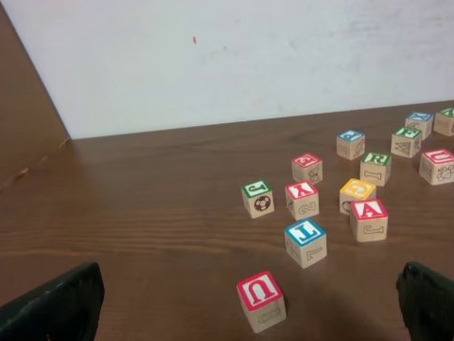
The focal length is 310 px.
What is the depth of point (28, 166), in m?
0.608
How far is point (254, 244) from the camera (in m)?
0.333
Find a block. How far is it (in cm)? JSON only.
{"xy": [261, 295], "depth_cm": 24.4}
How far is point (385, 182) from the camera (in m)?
0.381
